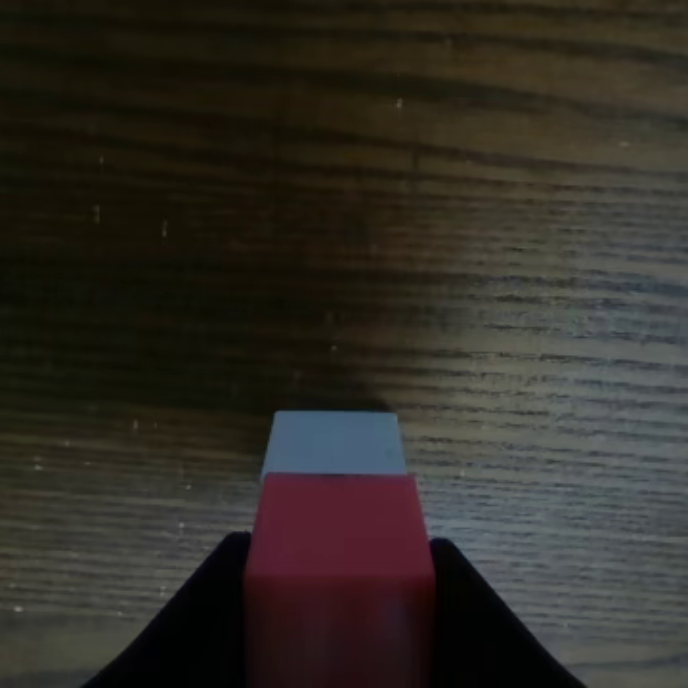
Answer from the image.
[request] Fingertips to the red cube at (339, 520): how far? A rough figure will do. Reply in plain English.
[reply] Right now, the red cube at (339, 520) is 1 cm from the gripper tips.
